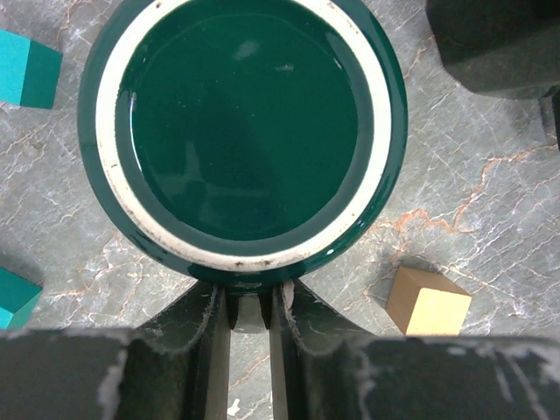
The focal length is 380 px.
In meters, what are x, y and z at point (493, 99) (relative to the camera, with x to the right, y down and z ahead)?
(0.097, -0.051, 0.179)

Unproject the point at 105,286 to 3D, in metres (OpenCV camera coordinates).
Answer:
(-0.086, 0.038, 0.180)

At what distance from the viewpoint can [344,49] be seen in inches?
3.61

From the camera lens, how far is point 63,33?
154 mm

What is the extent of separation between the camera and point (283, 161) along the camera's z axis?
0.10 m

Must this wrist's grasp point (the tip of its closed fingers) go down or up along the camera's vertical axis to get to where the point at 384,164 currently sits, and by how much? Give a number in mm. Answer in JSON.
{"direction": "up", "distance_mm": 30}

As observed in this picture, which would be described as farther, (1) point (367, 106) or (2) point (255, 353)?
(2) point (255, 353)

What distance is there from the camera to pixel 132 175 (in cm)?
9.4

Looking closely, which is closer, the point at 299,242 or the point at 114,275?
the point at 299,242

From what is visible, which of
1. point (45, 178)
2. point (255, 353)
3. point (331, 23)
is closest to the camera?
point (331, 23)

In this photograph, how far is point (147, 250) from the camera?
9.7 centimetres

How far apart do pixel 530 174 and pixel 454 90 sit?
0.06 meters

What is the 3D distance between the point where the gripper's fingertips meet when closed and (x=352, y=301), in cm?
7.2

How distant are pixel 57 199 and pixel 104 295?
5.2cm

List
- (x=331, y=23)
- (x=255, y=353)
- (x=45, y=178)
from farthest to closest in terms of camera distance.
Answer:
(x=255, y=353) → (x=45, y=178) → (x=331, y=23)

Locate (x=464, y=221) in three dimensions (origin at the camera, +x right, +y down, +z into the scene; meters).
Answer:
(0.090, 0.006, 0.191)

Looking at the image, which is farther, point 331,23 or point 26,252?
point 26,252

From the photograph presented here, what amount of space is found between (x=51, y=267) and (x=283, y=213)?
5.49 inches

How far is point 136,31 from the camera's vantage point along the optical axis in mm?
88

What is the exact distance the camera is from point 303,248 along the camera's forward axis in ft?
0.31

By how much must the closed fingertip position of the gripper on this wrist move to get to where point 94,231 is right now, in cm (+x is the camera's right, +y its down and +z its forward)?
(-7.7, -0.9, 2.5)

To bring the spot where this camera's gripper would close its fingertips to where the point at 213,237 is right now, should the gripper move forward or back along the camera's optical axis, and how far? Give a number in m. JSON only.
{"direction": "back", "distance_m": 0.051}

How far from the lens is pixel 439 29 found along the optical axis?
0.539ft

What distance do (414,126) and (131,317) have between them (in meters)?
0.17

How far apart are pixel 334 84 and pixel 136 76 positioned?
0.05m

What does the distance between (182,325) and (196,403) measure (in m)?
0.02

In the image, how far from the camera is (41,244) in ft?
0.57
